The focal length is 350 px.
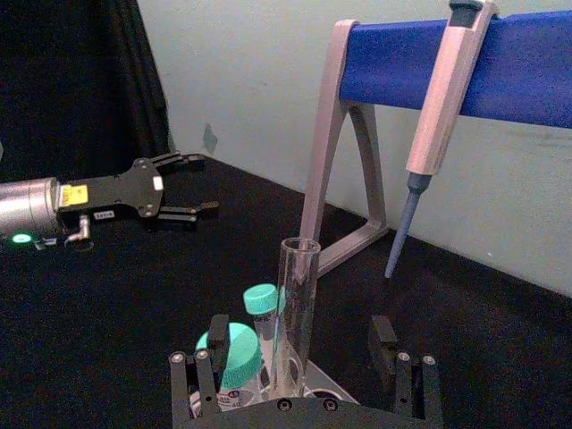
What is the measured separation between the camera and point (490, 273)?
0.41 metres

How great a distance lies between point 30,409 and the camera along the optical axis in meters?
0.29

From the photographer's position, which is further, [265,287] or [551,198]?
[551,198]

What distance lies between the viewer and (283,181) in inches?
26.78

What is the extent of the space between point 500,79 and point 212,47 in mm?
579

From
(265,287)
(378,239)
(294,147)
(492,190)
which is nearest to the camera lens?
(265,287)

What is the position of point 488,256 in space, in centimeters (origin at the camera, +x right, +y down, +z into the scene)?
(24.7, 5.0, 42.2)

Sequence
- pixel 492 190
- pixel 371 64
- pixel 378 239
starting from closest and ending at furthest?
pixel 371 64
pixel 492 190
pixel 378 239

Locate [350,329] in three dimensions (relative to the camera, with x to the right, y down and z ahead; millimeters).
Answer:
(67, 115, 352)

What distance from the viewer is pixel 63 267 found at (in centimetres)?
47.7

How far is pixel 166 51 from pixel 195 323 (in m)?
0.69

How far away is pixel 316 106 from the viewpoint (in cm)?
54.6

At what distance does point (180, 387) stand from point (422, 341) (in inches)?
10.75

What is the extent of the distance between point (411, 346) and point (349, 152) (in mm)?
297

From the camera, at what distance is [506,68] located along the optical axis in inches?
9.38

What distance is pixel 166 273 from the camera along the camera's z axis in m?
0.45

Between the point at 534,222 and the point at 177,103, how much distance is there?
79.2cm

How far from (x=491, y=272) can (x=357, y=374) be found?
0.715 ft

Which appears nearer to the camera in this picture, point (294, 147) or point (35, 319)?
point (35, 319)

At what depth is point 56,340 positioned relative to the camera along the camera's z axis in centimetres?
36.0

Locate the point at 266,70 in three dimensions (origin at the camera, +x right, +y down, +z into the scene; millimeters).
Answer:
(-29, -246, 596)

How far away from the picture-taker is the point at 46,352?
0.35 meters

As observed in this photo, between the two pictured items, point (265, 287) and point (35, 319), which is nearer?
point (265, 287)
